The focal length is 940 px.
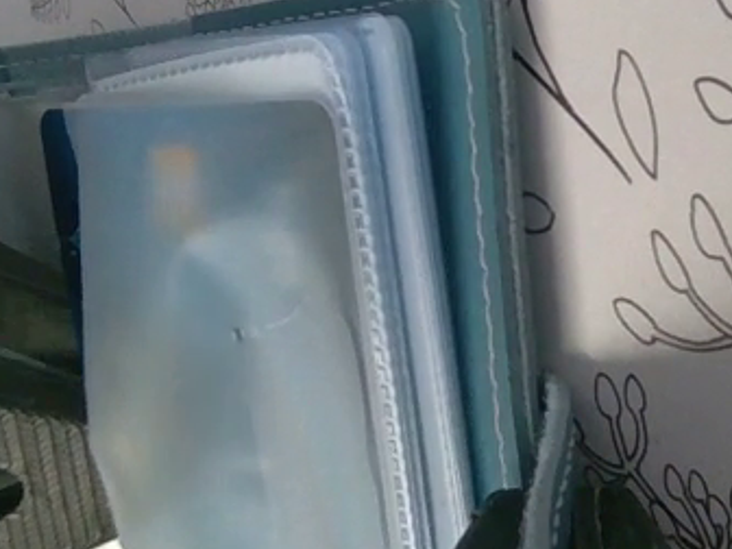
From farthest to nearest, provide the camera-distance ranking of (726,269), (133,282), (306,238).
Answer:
1. (133,282)
2. (306,238)
3. (726,269)

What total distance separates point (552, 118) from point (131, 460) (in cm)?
7.3

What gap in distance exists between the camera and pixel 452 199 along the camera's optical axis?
9.5cm

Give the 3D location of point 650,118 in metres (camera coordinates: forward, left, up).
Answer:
(0.080, -0.025, 0.014)

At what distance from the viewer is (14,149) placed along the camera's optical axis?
16.2cm

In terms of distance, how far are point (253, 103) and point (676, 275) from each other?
0.161 feet

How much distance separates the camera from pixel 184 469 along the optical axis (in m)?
0.129

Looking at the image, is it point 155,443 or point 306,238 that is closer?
point 306,238

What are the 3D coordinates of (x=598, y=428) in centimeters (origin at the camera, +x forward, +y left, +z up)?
(9.4, -2.4, -1.6)

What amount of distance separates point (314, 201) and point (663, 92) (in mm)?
40

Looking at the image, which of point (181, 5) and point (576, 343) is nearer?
point (576, 343)

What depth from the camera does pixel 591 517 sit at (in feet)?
0.287

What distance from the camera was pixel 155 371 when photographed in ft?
0.421

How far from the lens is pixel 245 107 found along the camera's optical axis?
0.105 metres

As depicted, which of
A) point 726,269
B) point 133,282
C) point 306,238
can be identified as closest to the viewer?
point 726,269

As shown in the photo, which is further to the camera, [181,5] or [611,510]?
[181,5]

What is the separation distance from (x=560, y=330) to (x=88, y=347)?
0.067m

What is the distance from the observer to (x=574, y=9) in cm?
8.4

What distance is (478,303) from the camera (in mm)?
95

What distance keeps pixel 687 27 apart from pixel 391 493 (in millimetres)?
60

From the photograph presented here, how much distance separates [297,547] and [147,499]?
24mm

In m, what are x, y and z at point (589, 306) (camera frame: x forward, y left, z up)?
(0.091, -0.022, -0.003)

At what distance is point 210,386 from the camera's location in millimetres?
122
